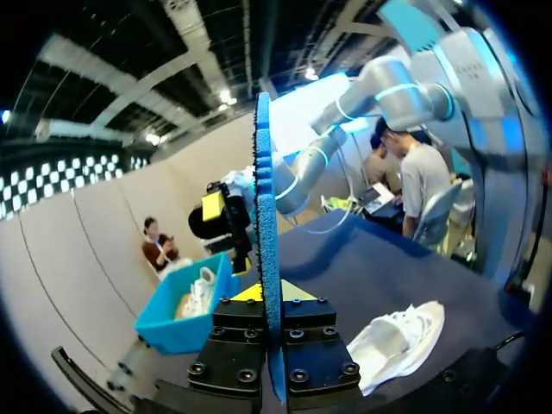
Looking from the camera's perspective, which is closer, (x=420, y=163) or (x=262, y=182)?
(x=262, y=182)

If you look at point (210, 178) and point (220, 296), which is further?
point (210, 178)

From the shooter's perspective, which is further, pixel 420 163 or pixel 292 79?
pixel 292 79

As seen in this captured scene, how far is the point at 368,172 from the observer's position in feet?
5.39

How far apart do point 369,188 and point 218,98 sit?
5.23 m

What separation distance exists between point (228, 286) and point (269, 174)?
0.60 m

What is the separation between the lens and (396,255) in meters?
0.48

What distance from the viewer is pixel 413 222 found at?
31.86 inches

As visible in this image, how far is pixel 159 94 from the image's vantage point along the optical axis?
3.17 metres

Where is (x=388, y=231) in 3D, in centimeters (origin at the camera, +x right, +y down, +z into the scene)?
(45.6, 8.2, 62.6)

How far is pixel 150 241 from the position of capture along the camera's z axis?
184.8 cm

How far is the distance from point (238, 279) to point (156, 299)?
361 mm

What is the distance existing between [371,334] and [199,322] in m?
0.37

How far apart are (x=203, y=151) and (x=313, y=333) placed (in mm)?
2560

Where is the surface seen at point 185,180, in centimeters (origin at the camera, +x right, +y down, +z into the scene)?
(-128.7, -44.2, 240.9)

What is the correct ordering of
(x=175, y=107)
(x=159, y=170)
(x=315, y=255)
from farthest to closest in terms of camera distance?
(x=175, y=107) > (x=159, y=170) > (x=315, y=255)

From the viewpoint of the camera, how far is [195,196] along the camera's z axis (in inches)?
97.68

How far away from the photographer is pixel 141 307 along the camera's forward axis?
1.55 meters

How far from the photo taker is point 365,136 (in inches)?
64.89

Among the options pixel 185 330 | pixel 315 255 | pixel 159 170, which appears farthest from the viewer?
pixel 159 170

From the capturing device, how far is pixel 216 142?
7.274ft

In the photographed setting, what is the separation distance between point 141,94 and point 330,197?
181.44 inches

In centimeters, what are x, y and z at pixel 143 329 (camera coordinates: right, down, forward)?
(-37.6, 33.8, 33.8)
